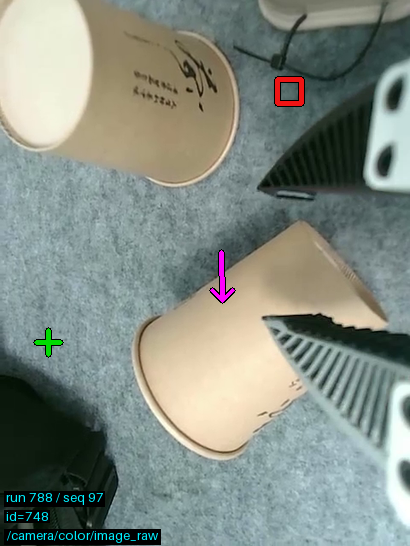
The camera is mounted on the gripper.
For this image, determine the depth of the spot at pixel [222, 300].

0.156 m

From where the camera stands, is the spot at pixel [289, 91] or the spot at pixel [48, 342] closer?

The spot at pixel [289, 91]

